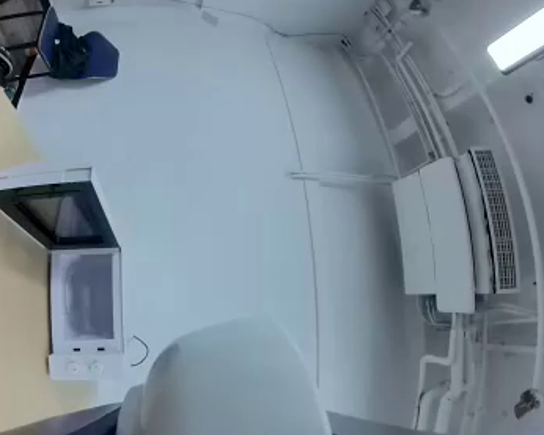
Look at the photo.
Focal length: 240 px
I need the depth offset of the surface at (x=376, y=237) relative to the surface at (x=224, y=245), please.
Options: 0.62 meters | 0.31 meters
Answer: 0.62 meters
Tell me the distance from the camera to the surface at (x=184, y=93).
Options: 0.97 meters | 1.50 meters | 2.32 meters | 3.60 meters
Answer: 1.50 meters
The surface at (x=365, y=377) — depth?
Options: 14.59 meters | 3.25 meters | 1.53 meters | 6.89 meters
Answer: 1.53 meters
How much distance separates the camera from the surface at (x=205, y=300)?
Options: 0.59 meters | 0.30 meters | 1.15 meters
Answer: 1.15 meters
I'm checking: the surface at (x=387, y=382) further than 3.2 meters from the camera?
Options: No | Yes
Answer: No
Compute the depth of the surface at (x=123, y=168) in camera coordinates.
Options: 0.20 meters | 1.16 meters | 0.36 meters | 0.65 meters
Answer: 1.16 meters
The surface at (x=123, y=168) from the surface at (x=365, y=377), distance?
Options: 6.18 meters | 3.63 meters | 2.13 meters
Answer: 2.13 meters
